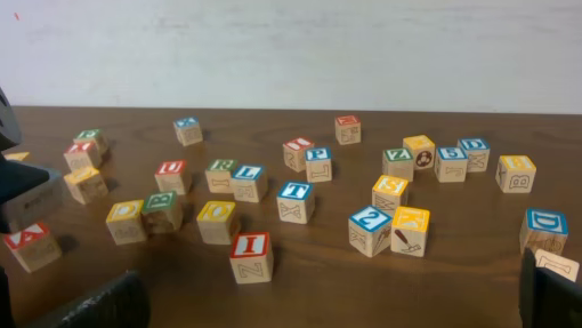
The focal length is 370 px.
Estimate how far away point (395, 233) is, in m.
0.33
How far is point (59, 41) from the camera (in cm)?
64.6
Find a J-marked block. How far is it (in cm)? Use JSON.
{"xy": [544, 230], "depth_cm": 31.7}
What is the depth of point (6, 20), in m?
0.64
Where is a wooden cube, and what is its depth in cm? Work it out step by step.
Location: (250, 258)
Endpoints: (252, 233), (252, 282)
Size in the image = 282 - 233 = 49 px
True size ≈ 4.1 cm
Distance = focal length × true size / size in the image = 370 × 4.1 / 49 = 31.0 cm
